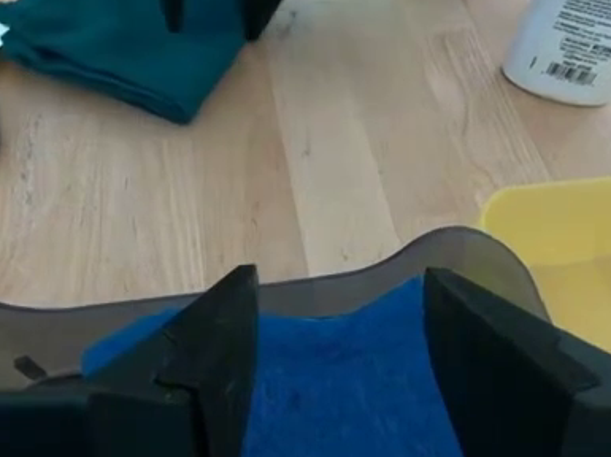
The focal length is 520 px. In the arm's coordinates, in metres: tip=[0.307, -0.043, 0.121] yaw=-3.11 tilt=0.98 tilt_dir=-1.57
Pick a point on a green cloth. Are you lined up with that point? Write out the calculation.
Green cloth: at (89, 37)
Where the gripper would land if lowered vertically: (303, 418)
Gap right in the image: about -0.117 m
Gap up in the image: about 0.185 m
Image right, in the arm's axes = (cos(yaw), sin(yaw)) = (cos(-3.11), sin(-3.11)) = (-1.000, -0.032)
Image up, in the arm's axes = (-sin(yaw), cos(yaw)) = (0.032, -1.000)
Move = gap right * image right + gap up * image up = -0.117 * (-1.000, -0.032) + 0.185 * (0.032, -1.000) = (0.123, -0.181) m
Goal = tip + move = (0.307, -0.043) + (0.123, -0.181) = (0.430, -0.224) m
Distance to move = sqrt(0.123^2 + (-0.181)^2) = 0.219 m
Lined up (within 0.02 m)? 0.219 >= 0.02, so no
